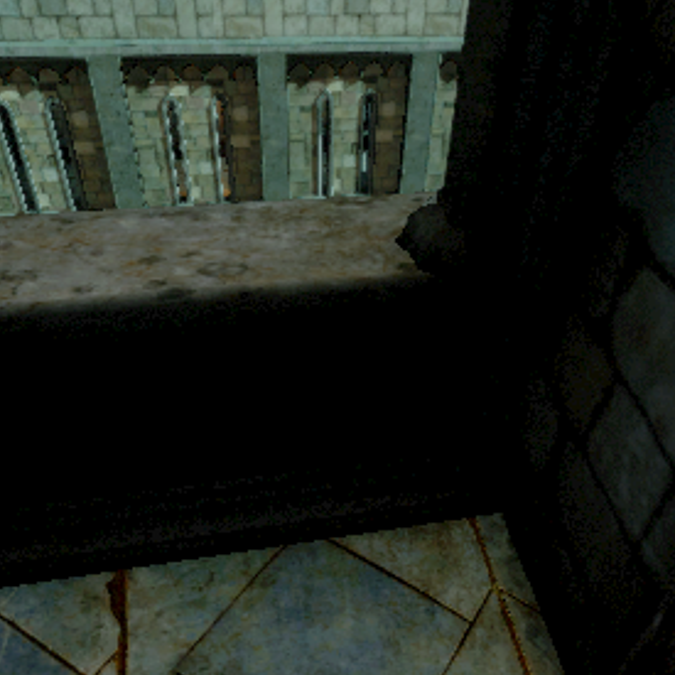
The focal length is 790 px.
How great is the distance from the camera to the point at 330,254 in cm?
239

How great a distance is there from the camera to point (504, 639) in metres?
2.39

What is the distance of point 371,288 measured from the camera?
7.23ft

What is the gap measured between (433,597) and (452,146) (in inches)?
55.5

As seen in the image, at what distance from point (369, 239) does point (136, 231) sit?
710 mm

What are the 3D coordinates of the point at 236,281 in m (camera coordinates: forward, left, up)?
(2.24, 0.27, 0.14)

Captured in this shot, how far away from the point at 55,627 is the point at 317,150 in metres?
16.6

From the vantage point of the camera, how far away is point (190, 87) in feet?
55.7

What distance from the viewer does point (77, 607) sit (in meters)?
2.47

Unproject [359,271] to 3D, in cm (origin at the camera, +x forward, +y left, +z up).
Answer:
(229, -7, 18)

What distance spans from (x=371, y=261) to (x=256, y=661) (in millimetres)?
1260

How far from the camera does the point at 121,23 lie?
1579 centimetres

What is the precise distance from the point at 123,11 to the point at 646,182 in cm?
1568

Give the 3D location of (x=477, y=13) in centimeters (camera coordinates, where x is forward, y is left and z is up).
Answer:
(192, -34, 74)

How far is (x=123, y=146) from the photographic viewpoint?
681 inches

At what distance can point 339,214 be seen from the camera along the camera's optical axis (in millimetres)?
2633

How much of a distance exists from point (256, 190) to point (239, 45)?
334cm

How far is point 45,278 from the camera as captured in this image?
7.38 feet
